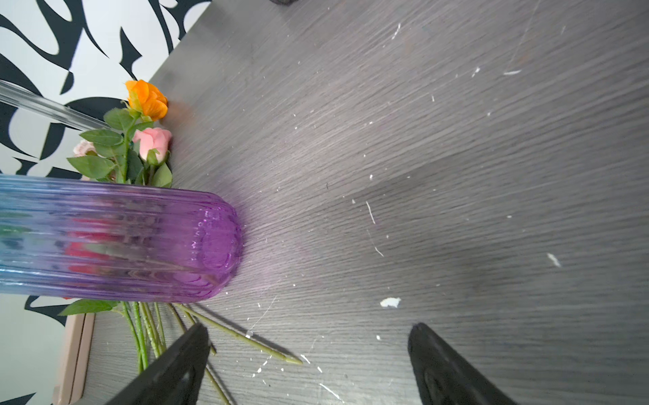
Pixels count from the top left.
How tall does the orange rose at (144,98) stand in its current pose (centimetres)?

~5.9 centimeters.

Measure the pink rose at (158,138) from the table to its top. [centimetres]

~4.6 centimeters.

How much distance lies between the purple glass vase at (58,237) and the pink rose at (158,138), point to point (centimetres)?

~25.1 centimeters.

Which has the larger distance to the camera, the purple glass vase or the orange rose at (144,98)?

The orange rose.

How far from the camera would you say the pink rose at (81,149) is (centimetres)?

~37.3 centimeters.

